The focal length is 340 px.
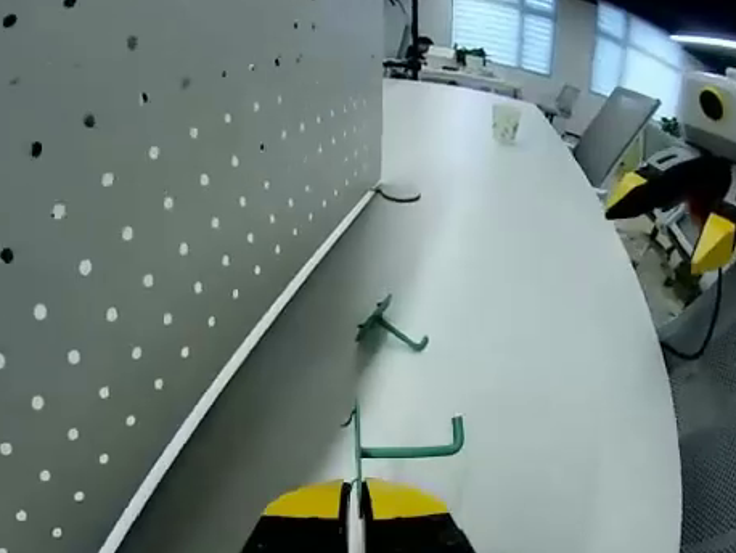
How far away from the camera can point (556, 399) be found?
20.1 centimetres

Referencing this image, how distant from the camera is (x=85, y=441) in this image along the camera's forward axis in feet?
0.33

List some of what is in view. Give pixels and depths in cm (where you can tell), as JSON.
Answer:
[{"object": "small cup", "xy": [507, 122], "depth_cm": 67.1}, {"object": "grey pegboard", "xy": [119, 219], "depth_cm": 11.0}, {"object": "green hook", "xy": [405, 452]}, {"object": "white table", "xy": [537, 315], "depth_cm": 26.6}]

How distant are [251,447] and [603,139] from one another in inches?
47.02

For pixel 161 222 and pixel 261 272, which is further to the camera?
pixel 261 272

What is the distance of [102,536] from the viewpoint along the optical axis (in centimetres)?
9.8

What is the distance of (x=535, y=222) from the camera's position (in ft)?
1.30

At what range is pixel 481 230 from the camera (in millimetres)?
369

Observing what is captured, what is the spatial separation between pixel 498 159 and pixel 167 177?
589 mm

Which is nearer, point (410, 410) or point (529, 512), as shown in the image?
point (529, 512)

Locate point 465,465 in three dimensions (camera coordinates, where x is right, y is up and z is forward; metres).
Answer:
(0.058, -0.106, 0.168)

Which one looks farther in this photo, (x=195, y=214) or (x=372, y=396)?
(x=372, y=396)

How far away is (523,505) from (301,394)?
0.506 feet

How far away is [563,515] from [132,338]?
0.25m

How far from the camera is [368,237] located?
13.67 inches

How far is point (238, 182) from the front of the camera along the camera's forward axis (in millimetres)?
180

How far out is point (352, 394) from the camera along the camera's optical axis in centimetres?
20.5

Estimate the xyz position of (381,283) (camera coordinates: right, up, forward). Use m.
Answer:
(0.012, -0.006, 0.291)
